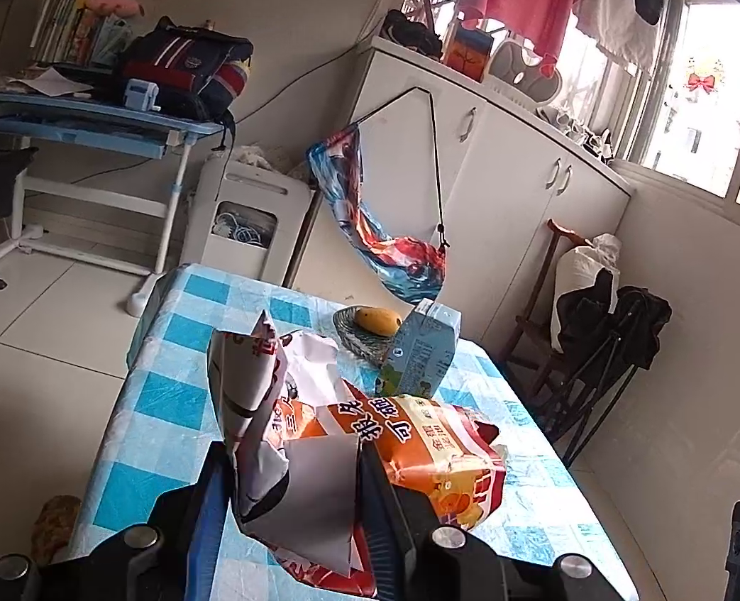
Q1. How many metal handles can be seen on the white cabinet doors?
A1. Three handles can be seen on the cabinet doors.

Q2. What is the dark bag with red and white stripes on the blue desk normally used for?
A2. Carrying books and belongings

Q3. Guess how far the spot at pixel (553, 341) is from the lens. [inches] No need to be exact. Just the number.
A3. 57

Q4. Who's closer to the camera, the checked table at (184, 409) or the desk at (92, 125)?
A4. checked table

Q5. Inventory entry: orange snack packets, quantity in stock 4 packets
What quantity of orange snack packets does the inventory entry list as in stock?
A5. 4 packets

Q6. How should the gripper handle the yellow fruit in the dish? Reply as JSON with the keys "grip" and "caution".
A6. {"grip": "gentle, around the middle", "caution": "do not squeeze hard, as the fruit can bruise"}

